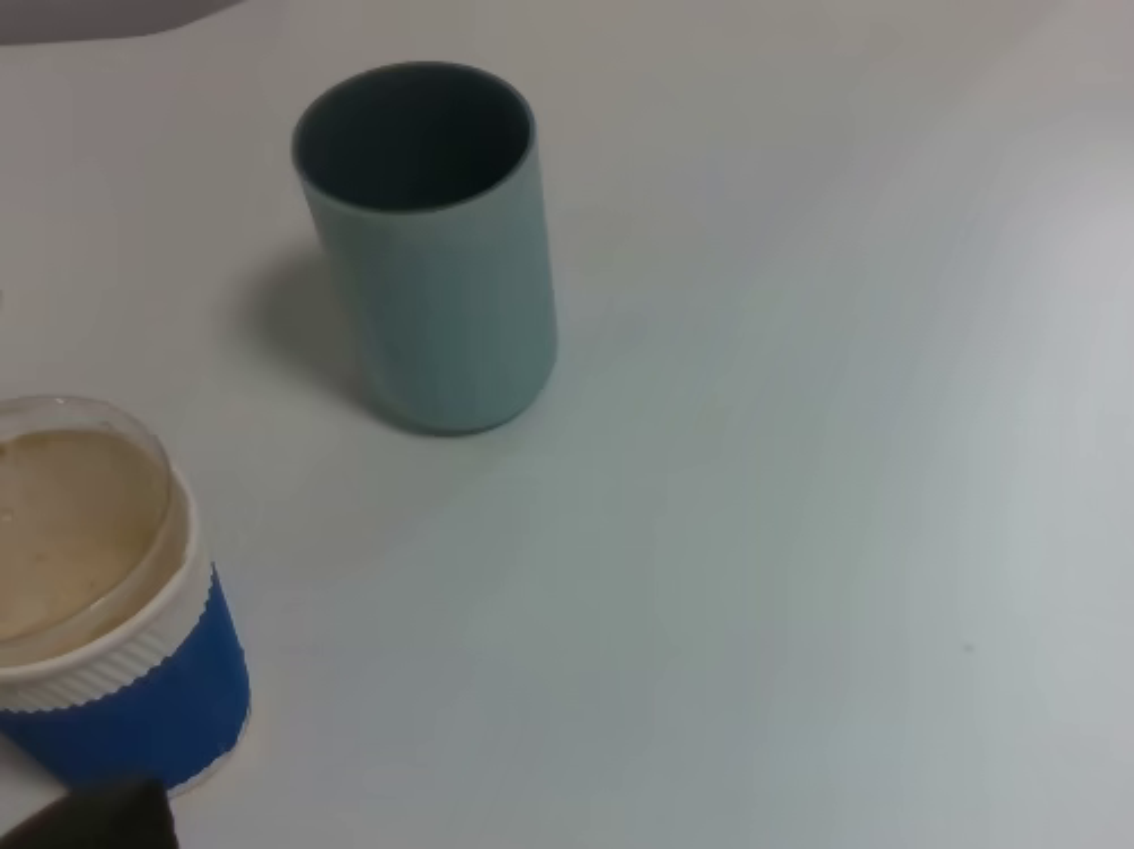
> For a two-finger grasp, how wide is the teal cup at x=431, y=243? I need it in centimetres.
6.4 cm.
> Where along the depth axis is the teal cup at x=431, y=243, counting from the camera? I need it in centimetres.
37.7 cm.
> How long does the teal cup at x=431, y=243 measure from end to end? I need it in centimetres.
11.3 cm.
